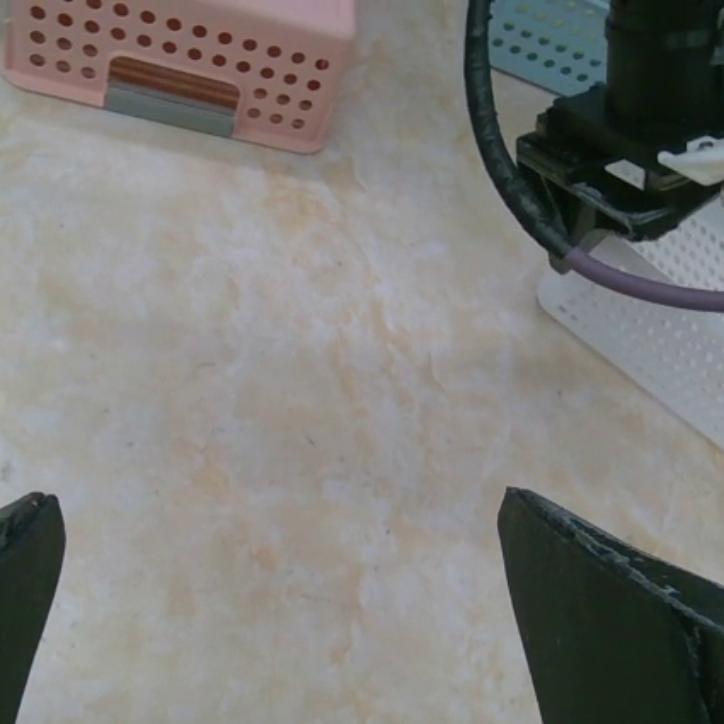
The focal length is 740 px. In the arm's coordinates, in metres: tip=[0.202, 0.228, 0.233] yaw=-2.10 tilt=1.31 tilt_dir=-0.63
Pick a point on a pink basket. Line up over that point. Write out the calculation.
Pink basket: at (241, 60)
Going straight down, the gripper lands at: (129, 644)
Error right in the picture: about 0.027 m
Error up in the picture: about 0.322 m
Picture right, in the arm's axes = (cos(yaw), sin(yaw)) = (cos(-2.10), sin(-2.10)) = (-0.505, -0.863)
Picture up, in the arm's axes = (-sin(yaw), cos(yaw)) = (0.863, -0.505)
Move = error right * picture right + error up * picture up = 0.027 * (-0.505, -0.863) + 0.322 * (0.863, -0.505) = (0.264, -0.186) m
Goal = tip + move = (0.202, 0.228) + (0.264, -0.186) = (0.466, 0.042) m
Distance to move = sqrt(0.264^2 + (-0.186)^2) = 0.323 m
Lined up before the move (within 0.02 m)? 0.323 >= 0.02, so no
